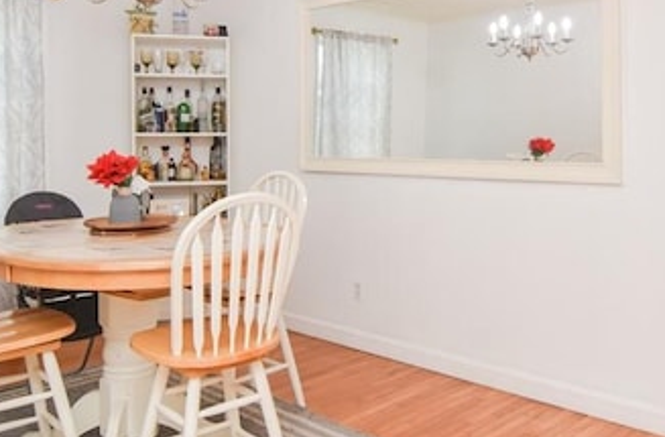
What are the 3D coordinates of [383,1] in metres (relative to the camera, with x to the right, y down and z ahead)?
(0.28, -1.20, 3.81)

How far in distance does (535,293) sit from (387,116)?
1314 mm

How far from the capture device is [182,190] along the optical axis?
5.02m

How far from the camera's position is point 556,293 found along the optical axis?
123 inches

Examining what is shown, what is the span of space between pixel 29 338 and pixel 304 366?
160cm

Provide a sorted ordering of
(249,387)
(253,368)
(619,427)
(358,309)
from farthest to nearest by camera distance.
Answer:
(358,309) → (249,387) → (619,427) → (253,368)

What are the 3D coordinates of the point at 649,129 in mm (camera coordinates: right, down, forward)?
(1290, -361, 2719)

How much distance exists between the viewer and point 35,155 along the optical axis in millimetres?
4484

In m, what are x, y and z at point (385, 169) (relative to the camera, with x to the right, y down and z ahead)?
(0.30, -0.27, 3.88)

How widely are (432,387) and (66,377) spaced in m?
1.85

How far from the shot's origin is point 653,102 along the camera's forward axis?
2.70m

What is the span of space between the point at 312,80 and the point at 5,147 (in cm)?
182

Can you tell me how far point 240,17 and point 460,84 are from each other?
6.44 feet

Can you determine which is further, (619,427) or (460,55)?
(460,55)

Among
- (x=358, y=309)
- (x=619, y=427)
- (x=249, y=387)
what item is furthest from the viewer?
(x=358, y=309)

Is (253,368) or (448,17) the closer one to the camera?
(253,368)

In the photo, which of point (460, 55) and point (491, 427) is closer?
point (491, 427)

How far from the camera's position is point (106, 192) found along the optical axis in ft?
15.8

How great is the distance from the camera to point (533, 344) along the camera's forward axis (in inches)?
128

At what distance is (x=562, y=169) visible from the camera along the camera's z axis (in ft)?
9.92

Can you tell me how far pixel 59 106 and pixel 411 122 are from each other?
2.28m

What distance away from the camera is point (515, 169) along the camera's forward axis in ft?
10.6

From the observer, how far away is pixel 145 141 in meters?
4.90
